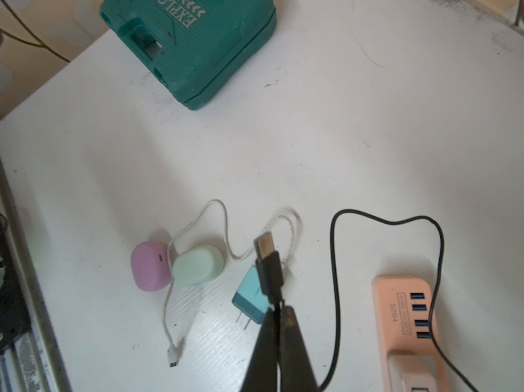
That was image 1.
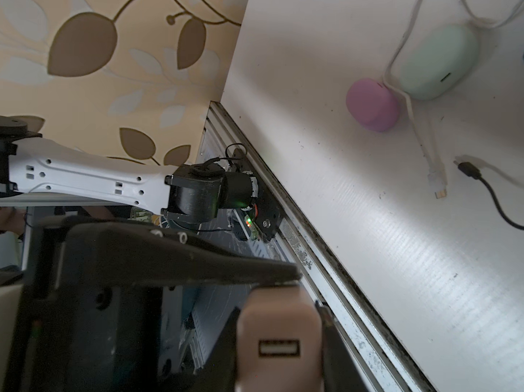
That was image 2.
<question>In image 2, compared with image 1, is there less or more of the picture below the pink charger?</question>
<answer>more</answer>
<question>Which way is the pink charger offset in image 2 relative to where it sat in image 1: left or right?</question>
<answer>right</answer>
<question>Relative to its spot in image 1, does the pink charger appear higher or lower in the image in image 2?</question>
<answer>higher</answer>
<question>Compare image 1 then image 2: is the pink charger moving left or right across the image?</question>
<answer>right</answer>
